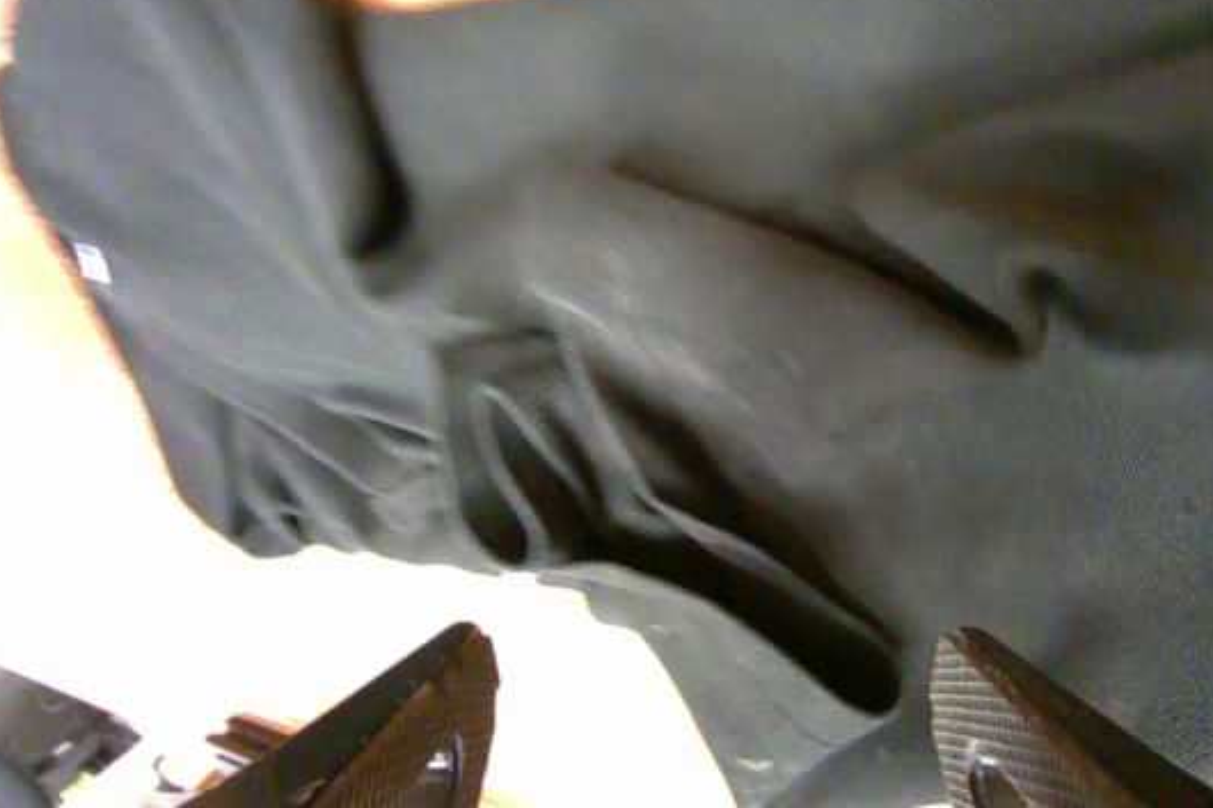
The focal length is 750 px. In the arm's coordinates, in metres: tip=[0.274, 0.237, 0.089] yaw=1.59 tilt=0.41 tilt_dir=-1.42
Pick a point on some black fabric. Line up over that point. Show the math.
Black fabric: at (843, 314)
Spot straight below the gripper: (839, 435)
Gap right in the picture ≈ 0.000 m
Gap up in the picture ≈ 0.027 m
Picture right, in the arm's axes = (cos(yaw), sin(yaw)) = (cos(1.59), sin(1.59)) = (-0.019, 1.000)
Picture up, in the arm's axes = (-sin(yaw), cos(yaw)) = (-1.000, -0.019)
Move = gap right × picture right + gap up × picture up = 0.000 × (-0.019, 1.000) + 0.027 × (-1.000, -0.019) = (-0.027, -0.001) m
Goal = tip + move = (0.274, 0.237) + (-0.027, -0.001) = (0.247, 0.236) m
Length of the move = √((-0.027)² + (-0.001)²) = 0.027 m
Already lined up (within 0.02 m)? 0.027 ≥ 0.02, so no
